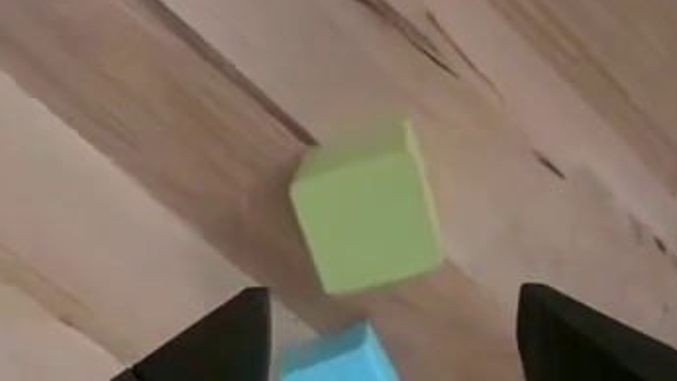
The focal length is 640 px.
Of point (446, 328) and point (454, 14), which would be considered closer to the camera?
point (454, 14)

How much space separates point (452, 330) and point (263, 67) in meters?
0.094

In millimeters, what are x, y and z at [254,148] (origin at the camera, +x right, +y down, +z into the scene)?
(-23, -11, 174)

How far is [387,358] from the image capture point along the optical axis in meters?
0.193

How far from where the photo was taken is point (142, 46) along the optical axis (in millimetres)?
167

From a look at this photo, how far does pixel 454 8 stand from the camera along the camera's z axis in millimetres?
159

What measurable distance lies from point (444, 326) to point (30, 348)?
0.428 feet

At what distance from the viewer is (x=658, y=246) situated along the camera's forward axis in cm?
17.6

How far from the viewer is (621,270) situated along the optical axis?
17.9 cm

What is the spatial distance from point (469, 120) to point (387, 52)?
0.028m

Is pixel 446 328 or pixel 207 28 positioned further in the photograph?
pixel 446 328

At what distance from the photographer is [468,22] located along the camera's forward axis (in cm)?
16.0

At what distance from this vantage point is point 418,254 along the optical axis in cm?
14.9

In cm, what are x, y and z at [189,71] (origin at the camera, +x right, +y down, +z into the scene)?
(-3.9, -3.1, 16.8)

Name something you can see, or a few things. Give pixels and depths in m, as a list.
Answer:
- lime green cube [369,209]: 0.147 m

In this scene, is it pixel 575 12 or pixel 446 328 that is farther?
pixel 446 328

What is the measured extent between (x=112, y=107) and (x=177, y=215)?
35 mm

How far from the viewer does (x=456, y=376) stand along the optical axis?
19.4 centimetres
